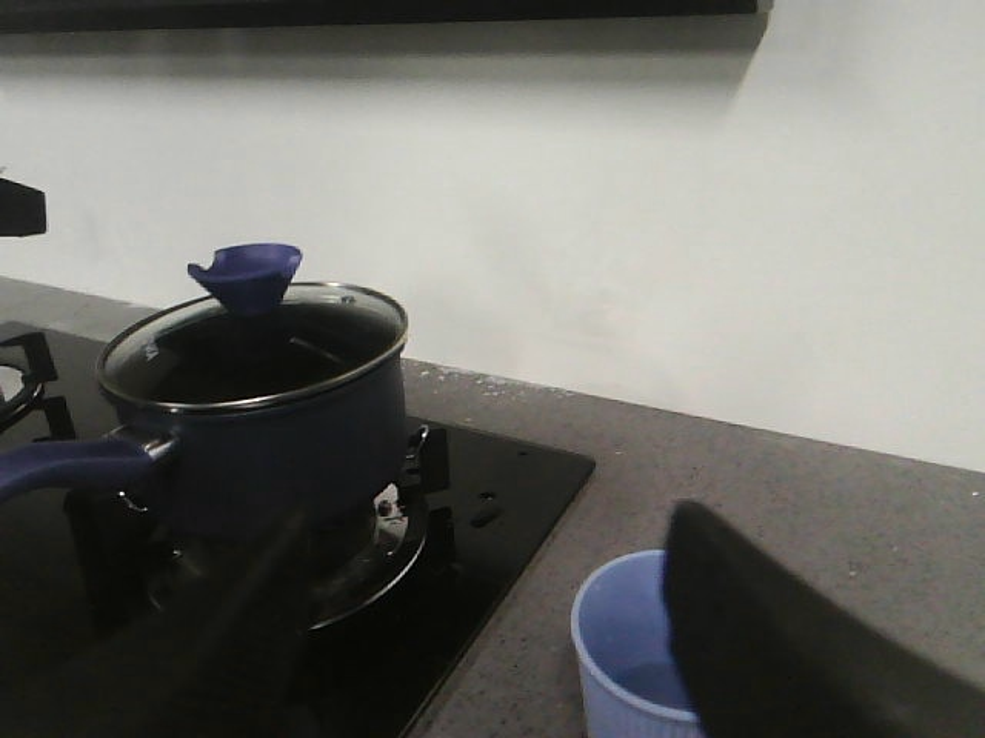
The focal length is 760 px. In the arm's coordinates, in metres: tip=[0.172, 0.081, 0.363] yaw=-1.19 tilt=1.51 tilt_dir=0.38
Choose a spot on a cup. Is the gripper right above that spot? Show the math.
Cup: pixel (639, 646)
Where the gripper would land: below the picture
Error right in the picture ~ 0.012 m
Error up in the picture ~ -0.037 m (measured parallel to the ground, though from here the point appears above the landing spot)
Picture right, in the arm's axes = (cos(yaw), sin(yaw)) = (cos(-1.19), sin(-1.19)) = (0.372, -0.928)
Picture up, in the arm's axes = (-sin(yaw), cos(yaw)) = (0.928, 0.372)
Move = error right * picture right + error up * picture up = 0.012 * (0.372, -0.928) + (-0.037) * (0.928, 0.372) = (-0.030, -0.025) m
New position = tip + move = (0.172, 0.081) + (-0.030, -0.025) = (0.142, 0.056) m
Length of the move = sqrt((-0.030)**2 + (-0.025)**2) = 0.039 m
Lined up (within 0.02 m)? 0.039 >= 0.02, so no
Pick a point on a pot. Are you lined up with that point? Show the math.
Pot: pixel (260, 414)
Where the gripper would land: below the picture
Error right in the picture ~ -0.115 m
Error up in the picture ~ 0.228 m
Picture right, in the arm's axes = (cos(yaw), sin(yaw)) = (cos(-1.19), sin(-1.19)) = (0.372, -0.928)
Picture up, in the arm's axes = (-sin(yaw), cos(yaw)) = (0.928, 0.372)
Move = error right * picture right + error up * picture up = -0.115 * (0.372, -0.928) + 0.228 * (0.928, 0.372) = (0.169, 0.192) m
New position = tip + move = (0.172, 0.081) + (0.169, 0.192) = (0.341, 0.273) m
Length of the move = sqrt(0.169**2 + 0.192**2) = 0.256 m
Lined up (within 0.02 m)? 0.256 >= 0.02, so no
